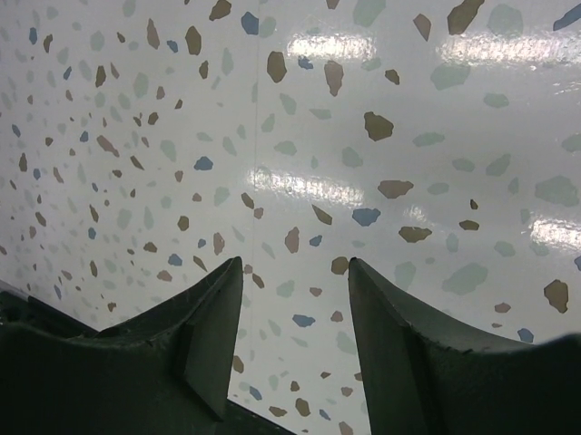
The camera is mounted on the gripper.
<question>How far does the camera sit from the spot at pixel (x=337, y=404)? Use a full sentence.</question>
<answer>The distance between the camera and the spot at pixel (x=337, y=404) comes out to 0.290 metres.</answer>
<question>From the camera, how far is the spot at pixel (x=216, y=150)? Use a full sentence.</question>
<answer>The photo places the spot at pixel (x=216, y=150) at a depth of 0.272 metres.</answer>
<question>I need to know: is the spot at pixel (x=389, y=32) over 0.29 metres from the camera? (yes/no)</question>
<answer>no</answer>
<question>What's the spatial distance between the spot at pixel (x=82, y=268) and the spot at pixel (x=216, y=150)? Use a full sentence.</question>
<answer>In the real scene, the spot at pixel (x=82, y=268) and the spot at pixel (x=216, y=150) are separated by 0.258 metres, point to point.</answer>
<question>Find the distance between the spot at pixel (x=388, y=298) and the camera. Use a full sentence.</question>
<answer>Seen from the camera, the spot at pixel (x=388, y=298) lies at a depth of 0.101 metres.</answer>
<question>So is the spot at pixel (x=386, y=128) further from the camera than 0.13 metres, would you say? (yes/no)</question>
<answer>yes</answer>
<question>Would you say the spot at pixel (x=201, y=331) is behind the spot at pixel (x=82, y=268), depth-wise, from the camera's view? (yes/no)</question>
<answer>no</answer>
